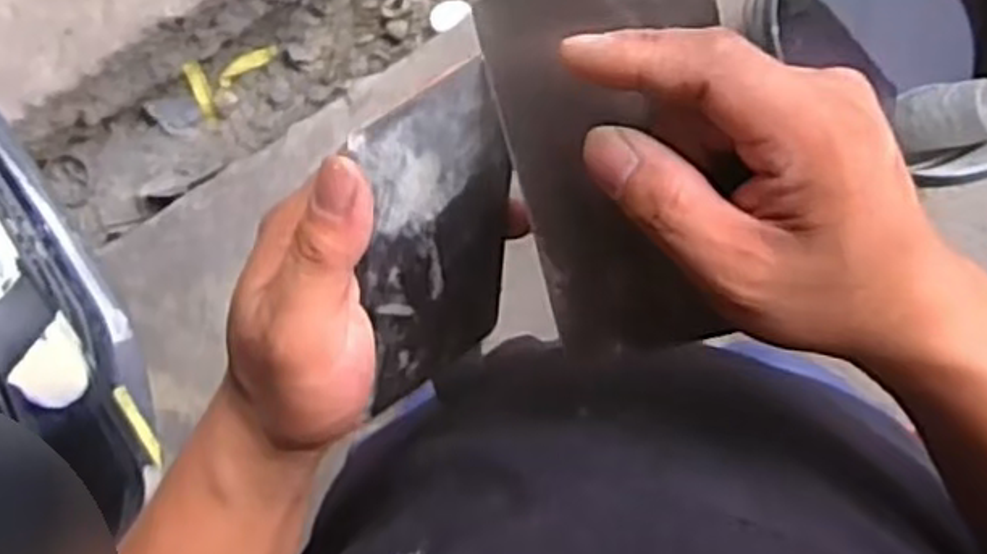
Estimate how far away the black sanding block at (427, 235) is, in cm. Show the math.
Edge pixels: (477, 57), (373, 414)
True size ≈ 13.0 cm
Size in the image = √((477 - 373)² + (414 - 57)²) = 372 px
Focal length ≈ 1020 px
Distance = focal length · true size / size in the image = 1020 · 13.0 / 372 = 35.6 cm
